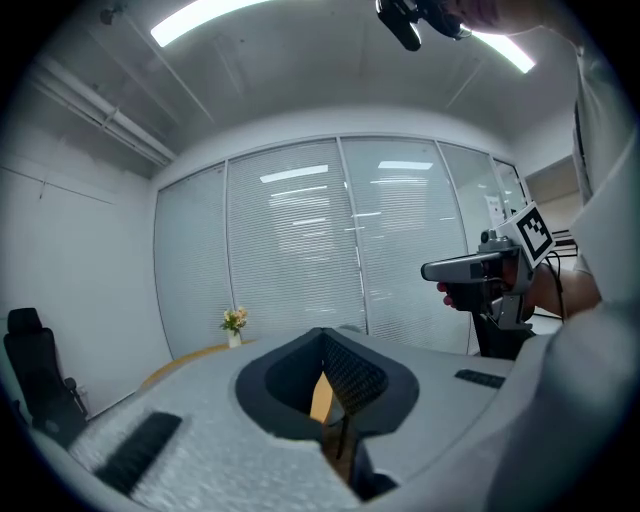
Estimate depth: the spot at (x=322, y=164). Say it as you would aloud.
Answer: One hundred twenty centimetres.
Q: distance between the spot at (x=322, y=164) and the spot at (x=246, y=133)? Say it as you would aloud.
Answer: Ninety-two centimetres.
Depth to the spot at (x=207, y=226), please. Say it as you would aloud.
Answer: One hundred twenty centimetres.
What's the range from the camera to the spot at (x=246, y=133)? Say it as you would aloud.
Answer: One hundred twenty-three centimetres.
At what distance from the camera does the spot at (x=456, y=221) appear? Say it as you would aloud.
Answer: One hundred twelve centimetres.
